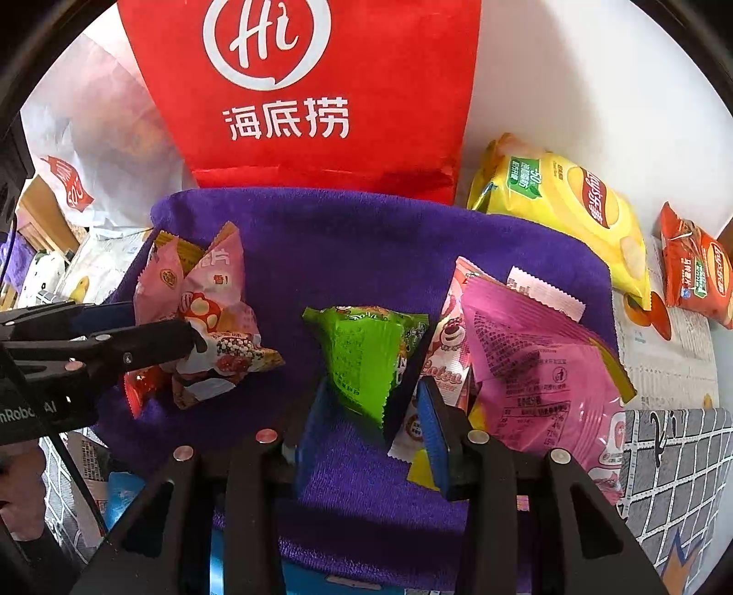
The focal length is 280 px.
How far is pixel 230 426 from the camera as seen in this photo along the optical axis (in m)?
0.14

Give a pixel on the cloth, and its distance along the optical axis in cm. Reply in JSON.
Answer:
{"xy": [344, 238], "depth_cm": 18.9}

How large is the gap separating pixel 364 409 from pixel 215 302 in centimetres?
8.7

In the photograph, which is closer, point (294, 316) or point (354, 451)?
point (354, 451)

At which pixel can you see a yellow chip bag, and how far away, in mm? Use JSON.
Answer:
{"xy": [564, 206], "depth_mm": 162}

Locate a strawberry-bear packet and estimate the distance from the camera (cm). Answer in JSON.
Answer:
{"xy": [449, 348], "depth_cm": 13.7}

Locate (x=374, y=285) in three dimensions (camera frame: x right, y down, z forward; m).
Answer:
(0.002, -0.016, 0.176)

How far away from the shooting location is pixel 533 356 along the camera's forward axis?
0.293 ft

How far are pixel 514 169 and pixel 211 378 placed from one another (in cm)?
23.6

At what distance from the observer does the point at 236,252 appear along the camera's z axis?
5.50 inches

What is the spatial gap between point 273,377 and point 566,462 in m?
0.15

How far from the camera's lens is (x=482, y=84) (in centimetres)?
17.1

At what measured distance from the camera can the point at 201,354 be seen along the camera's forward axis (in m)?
0.11

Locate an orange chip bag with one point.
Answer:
(697, 270)

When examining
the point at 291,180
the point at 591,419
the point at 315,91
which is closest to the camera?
the point at 591,419

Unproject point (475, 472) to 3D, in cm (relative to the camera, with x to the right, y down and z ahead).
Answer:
(2.8, 4.4, 6.5)

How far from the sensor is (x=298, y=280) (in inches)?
7.13

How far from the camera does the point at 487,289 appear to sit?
4.84 inches

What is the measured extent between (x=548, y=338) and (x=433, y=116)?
0.395ft

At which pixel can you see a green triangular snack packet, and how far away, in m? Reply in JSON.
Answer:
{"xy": [367, 353], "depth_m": 0.096}

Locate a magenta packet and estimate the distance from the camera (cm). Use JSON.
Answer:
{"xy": [536, 366], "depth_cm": 8.6}

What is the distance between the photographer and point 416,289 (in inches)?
6.82

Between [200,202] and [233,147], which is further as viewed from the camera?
[200,202]
